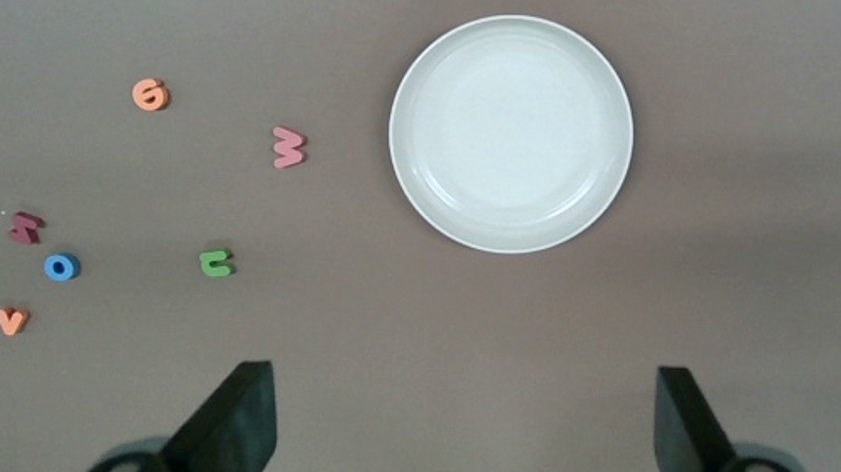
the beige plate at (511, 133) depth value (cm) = 55
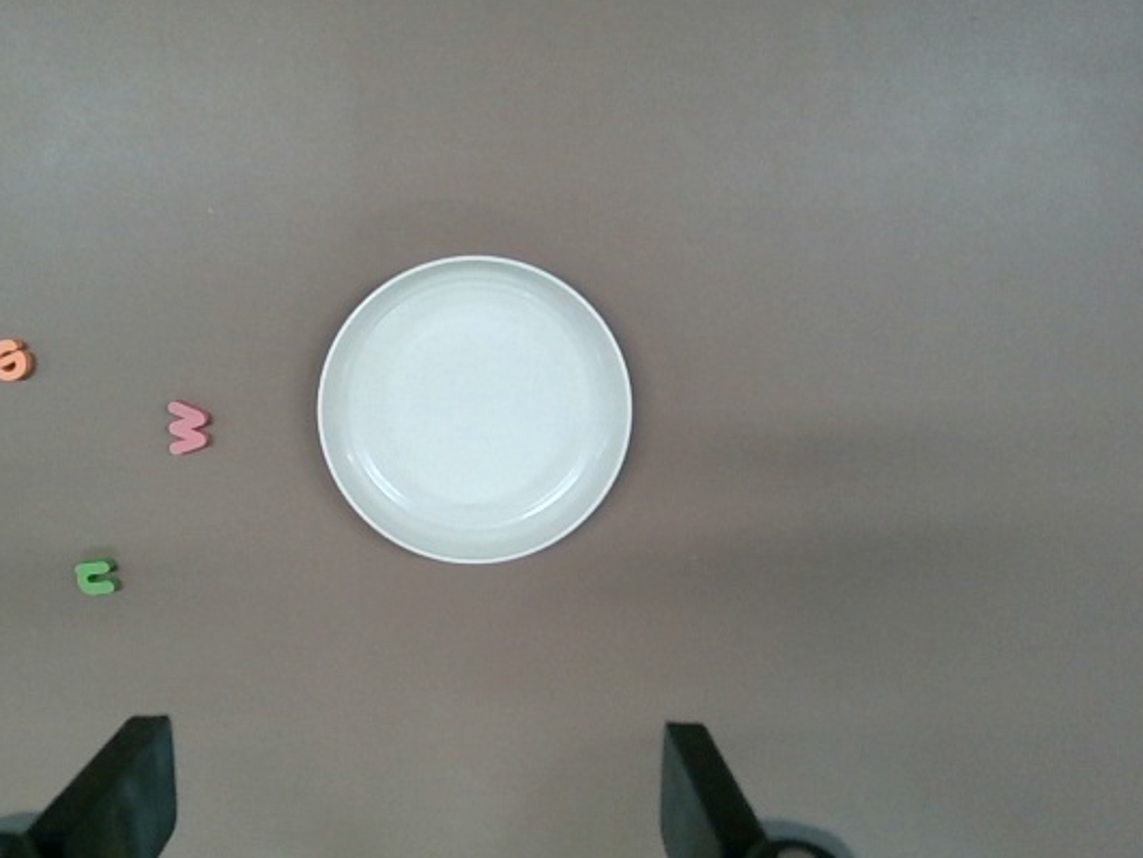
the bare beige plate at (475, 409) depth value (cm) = 55
